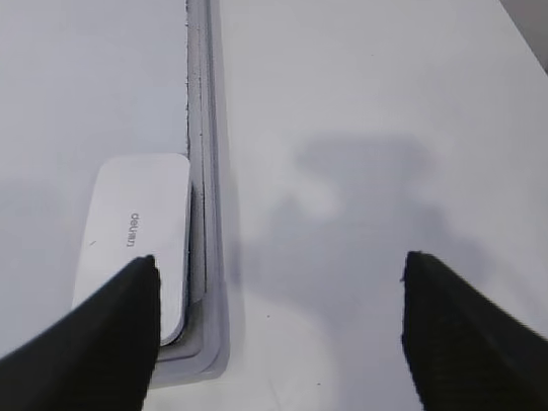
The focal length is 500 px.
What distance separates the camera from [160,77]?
0.43 metres

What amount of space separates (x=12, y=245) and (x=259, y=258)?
167 millimetres

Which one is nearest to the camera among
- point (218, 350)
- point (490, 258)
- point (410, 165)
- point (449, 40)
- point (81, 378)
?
point (81, 378)

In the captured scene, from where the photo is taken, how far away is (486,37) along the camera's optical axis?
0.46m

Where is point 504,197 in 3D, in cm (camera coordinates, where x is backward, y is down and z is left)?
(-36.0, -0.6, -16.8)

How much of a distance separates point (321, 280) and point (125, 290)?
240 mm

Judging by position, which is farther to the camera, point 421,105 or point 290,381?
point 421,105

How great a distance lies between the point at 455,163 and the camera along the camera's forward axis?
37.8 centimetres

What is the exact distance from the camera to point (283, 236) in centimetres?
34.7

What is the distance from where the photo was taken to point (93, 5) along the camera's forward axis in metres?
0.49

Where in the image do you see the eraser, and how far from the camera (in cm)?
[135, 242], 30.1 cm

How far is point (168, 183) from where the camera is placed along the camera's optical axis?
329 millimetres

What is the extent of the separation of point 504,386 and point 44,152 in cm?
38.4

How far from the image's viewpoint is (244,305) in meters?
0.32

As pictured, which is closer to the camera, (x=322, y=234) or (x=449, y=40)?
(x=322, y=234)

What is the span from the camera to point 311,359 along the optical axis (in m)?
0.30

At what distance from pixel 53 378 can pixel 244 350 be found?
241 mm

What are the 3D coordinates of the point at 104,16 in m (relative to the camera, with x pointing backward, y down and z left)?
(-0.480, -0.183, 0.164)
